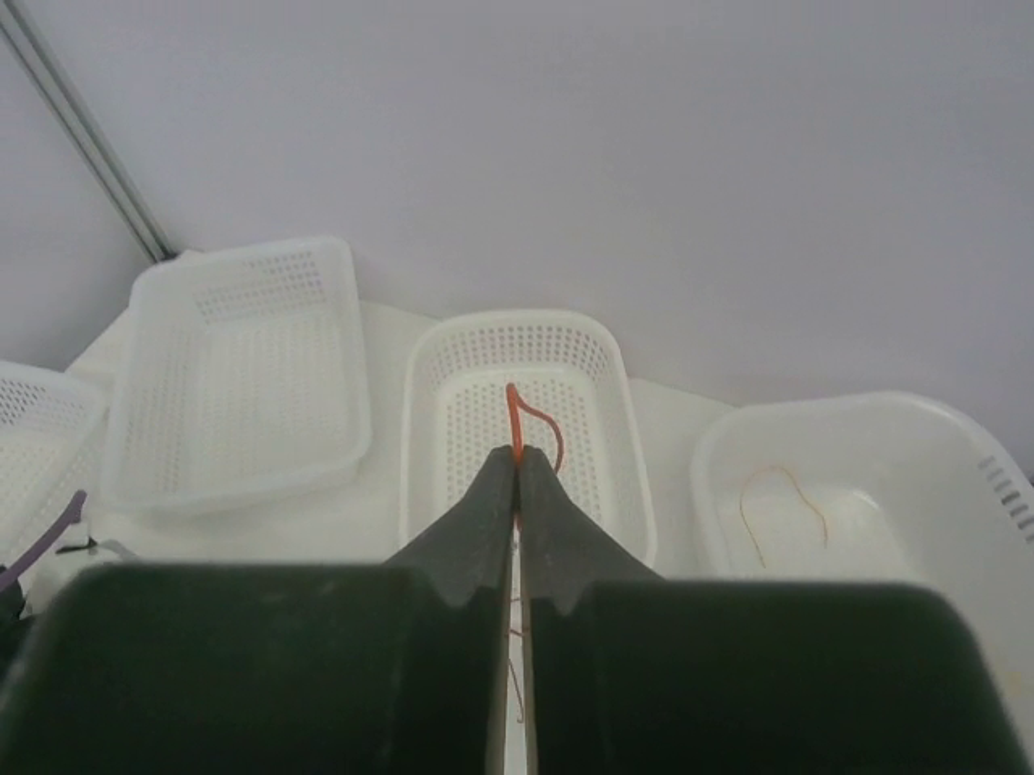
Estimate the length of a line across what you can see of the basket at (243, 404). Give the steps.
Real size ≈ 26.8 cm
Edge pixels: (115, 391), (364, 363)
Apparent size = √((364 − 115)² + (391 − 363)²) = 251 px
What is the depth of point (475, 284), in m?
0.80
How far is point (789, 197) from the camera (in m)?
0.56
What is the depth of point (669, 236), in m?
0.63
